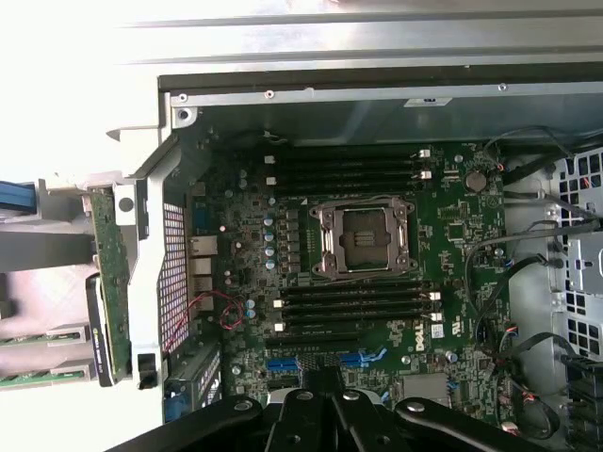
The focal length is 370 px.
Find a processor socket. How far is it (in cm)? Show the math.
Pixel: (365, 231)
Edges: (321, 241), (407, 235)
Span in the image = √((407 - 321)² + (241 - 235)²) = 86 px
Real span ≈ 8.3 cm
Distance from the camera = focal length · real span / span in the image = 370 · 8.3 / 86 = 35.7 cm
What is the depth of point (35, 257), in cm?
29.3
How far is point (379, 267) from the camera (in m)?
0.360
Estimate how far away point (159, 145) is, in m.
0.213
